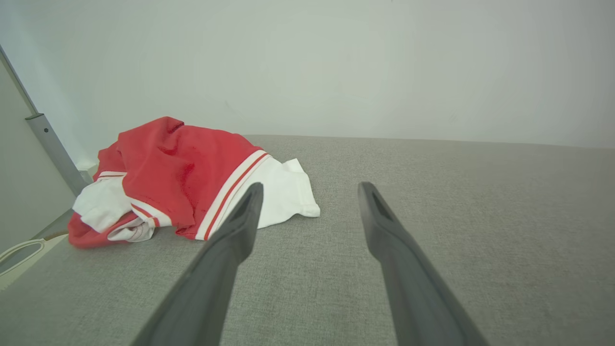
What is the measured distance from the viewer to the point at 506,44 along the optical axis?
485 mm

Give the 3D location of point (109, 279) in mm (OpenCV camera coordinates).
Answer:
(-193, 92, 218)

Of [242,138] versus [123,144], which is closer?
[123,144]

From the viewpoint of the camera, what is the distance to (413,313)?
6.4 centimetres

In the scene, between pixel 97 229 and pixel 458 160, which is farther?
pixel 458 160

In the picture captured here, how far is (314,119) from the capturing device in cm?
63.0

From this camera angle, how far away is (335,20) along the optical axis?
1.671 feet

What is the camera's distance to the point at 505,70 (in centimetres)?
51.1

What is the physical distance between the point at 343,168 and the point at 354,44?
1.156 ft

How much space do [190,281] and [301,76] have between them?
1.945 feet

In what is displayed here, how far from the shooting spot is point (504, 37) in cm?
47.9

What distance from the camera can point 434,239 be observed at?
0.759 ft

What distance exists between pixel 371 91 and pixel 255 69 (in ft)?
0.967

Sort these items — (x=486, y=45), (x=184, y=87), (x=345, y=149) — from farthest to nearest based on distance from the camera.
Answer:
(x=184, y=87) → (x=486, y=45) → (x=345, y=149)

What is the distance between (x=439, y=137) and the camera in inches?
24.00

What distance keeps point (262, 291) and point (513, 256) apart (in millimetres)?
231

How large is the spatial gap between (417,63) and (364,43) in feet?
0.424

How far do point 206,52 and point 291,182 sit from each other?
1.602 ft

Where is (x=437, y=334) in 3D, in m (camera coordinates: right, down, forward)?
(0.032, 0.037, 0.057)

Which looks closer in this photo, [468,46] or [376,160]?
[376,160]

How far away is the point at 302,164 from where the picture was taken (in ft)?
1.196

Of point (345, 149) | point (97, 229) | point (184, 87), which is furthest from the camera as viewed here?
point (184, 87)

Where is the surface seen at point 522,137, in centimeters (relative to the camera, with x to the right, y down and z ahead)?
(54.2, -11.8, 57.7)
